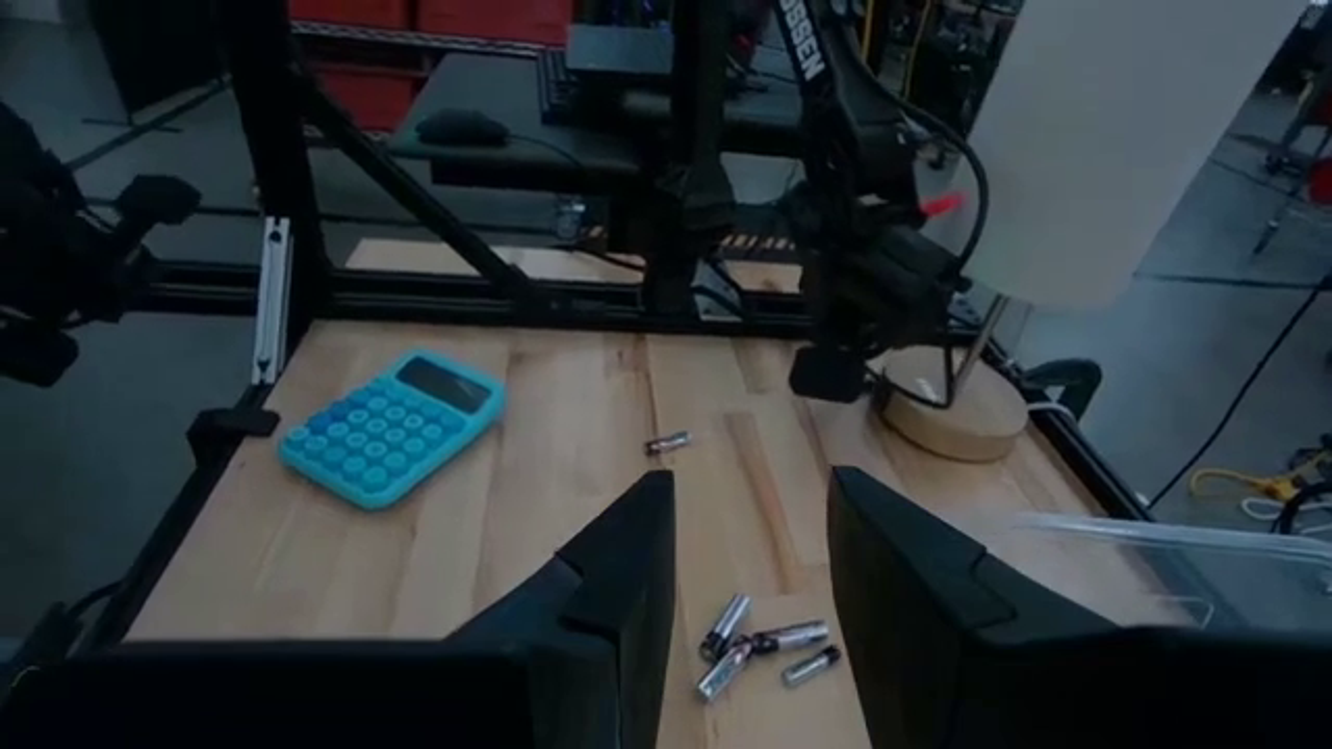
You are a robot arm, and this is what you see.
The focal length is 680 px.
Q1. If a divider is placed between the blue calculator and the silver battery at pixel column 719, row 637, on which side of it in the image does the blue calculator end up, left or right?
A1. left

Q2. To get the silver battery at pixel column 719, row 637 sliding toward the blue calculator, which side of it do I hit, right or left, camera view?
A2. right

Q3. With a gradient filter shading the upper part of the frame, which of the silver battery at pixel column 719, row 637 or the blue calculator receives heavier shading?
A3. the blue calculator

